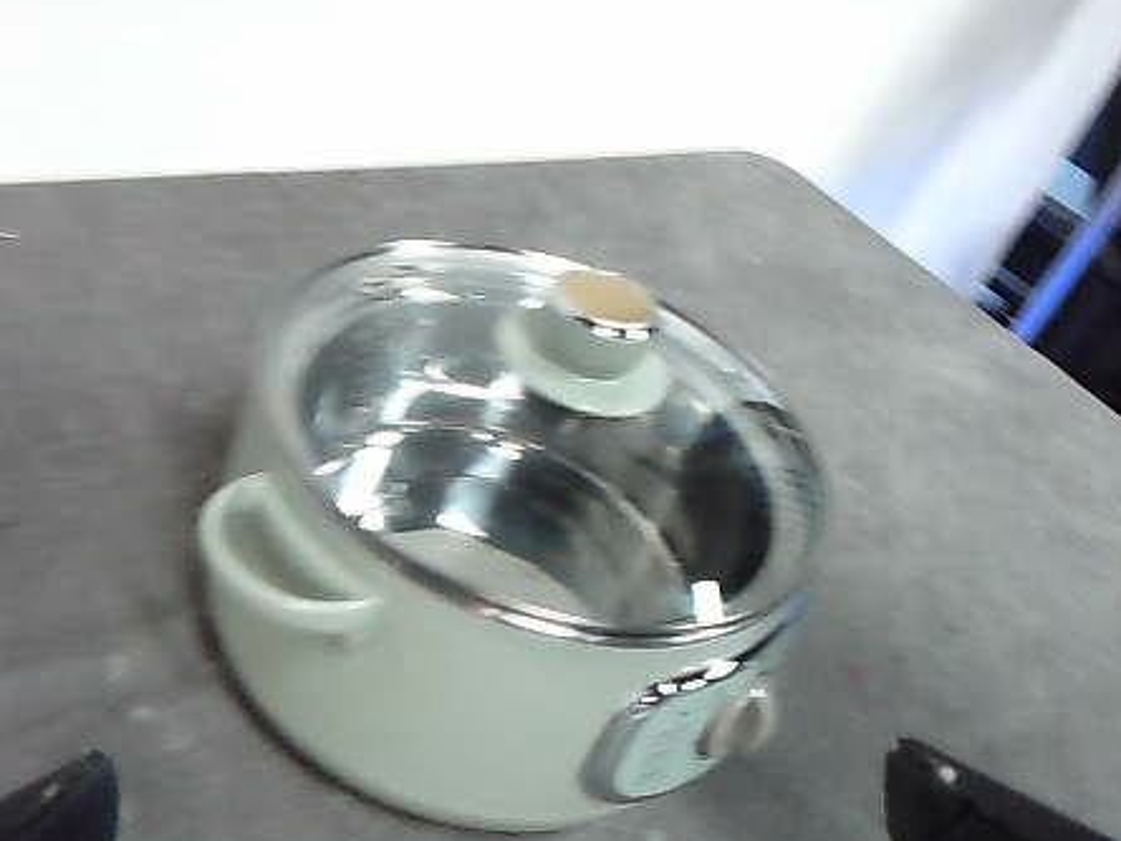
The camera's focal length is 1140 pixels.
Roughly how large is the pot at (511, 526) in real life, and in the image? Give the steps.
Physical size ≈ 22.3 cm
Edges: (229, 470), (799, 616)
Size in the image = sqrt((799 - 229)^2 + (616 - 470)^2) = 588 px
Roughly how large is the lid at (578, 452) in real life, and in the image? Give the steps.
Physical size ≈ 23.3 cm
Edges: (265, 360), (817, 523)
Size in the image = sqrt((817 - 265)^2 + (523 - 360)^2) = 576 px
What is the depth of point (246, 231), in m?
0.756
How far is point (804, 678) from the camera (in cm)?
59.8
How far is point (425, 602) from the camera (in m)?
0.377
